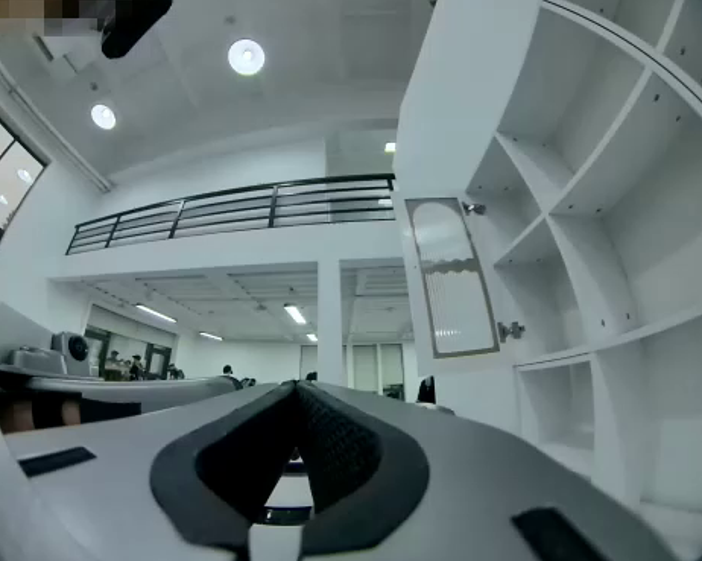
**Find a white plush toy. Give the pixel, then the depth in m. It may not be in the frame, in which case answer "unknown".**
unknown

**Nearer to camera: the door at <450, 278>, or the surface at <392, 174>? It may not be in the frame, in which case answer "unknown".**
The door at <450, 278>.

